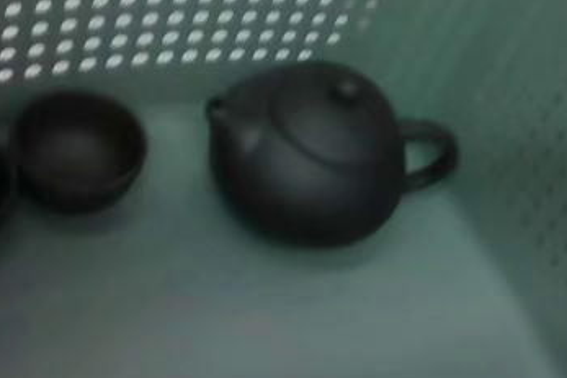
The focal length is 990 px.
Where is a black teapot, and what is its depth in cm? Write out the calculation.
Pixel: (308, 138)
Edge pixels: (265, 72), (382, 221)
Size in pixels = sqrt((382 - 265)^2 + (221 - 72)^2) = 189 px
Real size: about 7.5 cm
Depth = focal length * real size / size in pixels = 990 * 7.5 / 189 = 39.3 cm
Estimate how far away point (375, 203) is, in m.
0.38
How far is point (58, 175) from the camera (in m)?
0.35
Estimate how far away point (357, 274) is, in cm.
39.0
